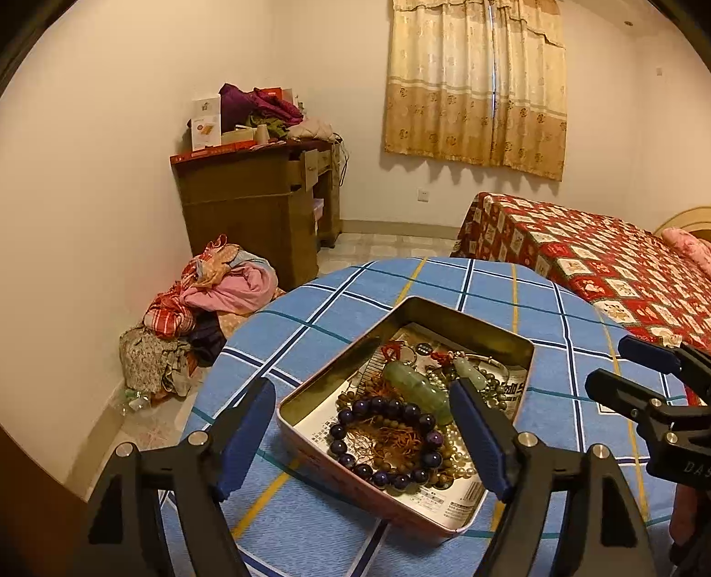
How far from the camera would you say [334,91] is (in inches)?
68.62

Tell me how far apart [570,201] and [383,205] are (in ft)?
5.517

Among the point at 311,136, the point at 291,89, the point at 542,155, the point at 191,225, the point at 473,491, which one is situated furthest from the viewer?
the point at 542,155

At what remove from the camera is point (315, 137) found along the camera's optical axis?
1.368m

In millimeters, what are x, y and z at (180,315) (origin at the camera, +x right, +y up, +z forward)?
(-667, -91, 920)

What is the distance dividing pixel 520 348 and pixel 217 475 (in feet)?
0.896

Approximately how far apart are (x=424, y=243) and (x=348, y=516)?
7.049 feet

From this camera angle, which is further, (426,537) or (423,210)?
(423,210)

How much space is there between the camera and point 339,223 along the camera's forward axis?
2233 millimetres

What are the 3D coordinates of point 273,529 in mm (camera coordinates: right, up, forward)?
(-54, -152, 124)

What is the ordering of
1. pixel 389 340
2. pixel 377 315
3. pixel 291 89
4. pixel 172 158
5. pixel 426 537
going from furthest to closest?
1. pixel 291 89
2. pixel 172 158
3. pixel 377 315
4. pixel 389 340
5. pixel 426 537

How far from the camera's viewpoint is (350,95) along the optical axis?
1.757 metres

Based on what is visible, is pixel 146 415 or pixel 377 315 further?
pixel 146 415

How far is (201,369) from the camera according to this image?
3.265ft

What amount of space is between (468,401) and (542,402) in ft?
0.683

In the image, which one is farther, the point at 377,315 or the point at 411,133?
the point at 411,133

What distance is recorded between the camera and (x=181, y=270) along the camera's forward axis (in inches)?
46.04

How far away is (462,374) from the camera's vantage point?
231 millimetres

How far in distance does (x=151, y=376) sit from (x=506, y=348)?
3.524ft

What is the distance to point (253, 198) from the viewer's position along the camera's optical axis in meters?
1.091

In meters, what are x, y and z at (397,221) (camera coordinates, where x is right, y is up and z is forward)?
(0.346, 0.555, 2.264)

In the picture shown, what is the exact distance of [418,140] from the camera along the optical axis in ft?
6.032

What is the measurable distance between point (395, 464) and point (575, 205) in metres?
2.685
